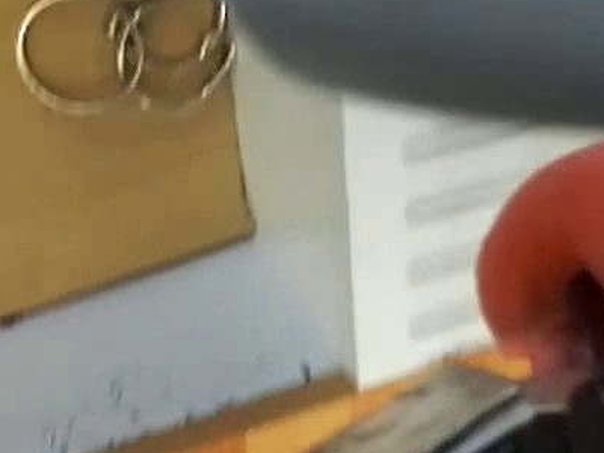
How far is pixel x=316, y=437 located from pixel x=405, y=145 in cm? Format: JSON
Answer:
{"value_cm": 8.5}
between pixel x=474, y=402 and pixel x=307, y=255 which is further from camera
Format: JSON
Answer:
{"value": "pixel x=307, y=255"}
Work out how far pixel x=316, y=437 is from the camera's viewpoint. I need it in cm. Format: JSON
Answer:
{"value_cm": 30.5}
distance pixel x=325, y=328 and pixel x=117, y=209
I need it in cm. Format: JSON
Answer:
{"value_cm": 7.5}
